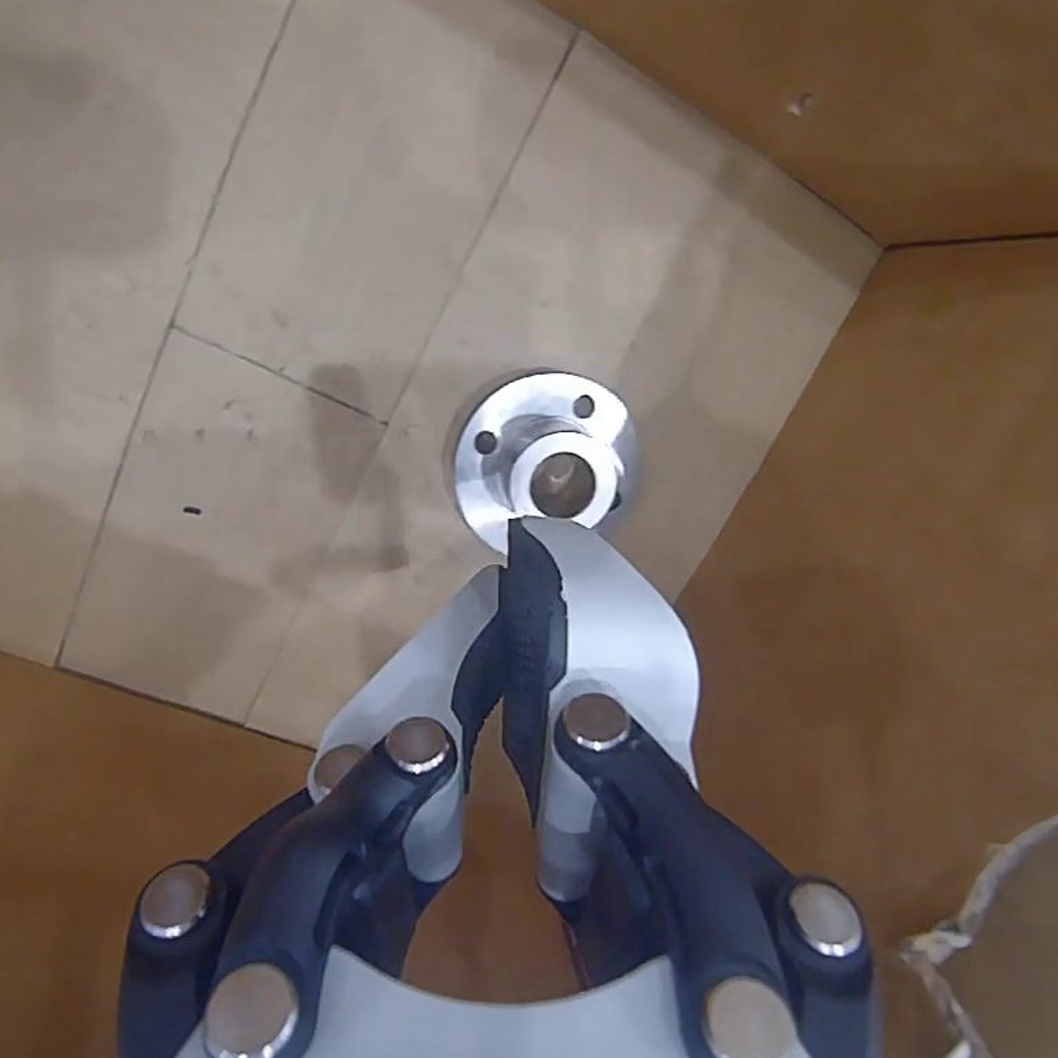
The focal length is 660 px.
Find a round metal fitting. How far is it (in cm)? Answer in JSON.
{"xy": [548, 442], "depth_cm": 18.8}
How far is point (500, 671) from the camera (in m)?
0.11
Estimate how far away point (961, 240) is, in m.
0.16
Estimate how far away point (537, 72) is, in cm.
16.3
